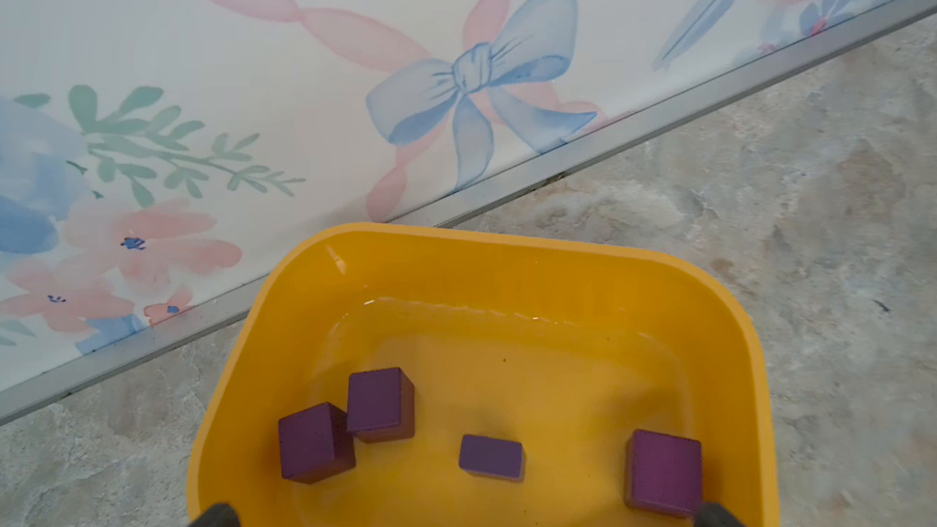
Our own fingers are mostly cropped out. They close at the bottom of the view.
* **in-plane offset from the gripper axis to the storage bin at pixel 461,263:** left by 0.004 m; down by 0.040 m
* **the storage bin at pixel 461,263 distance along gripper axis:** 0.171 m
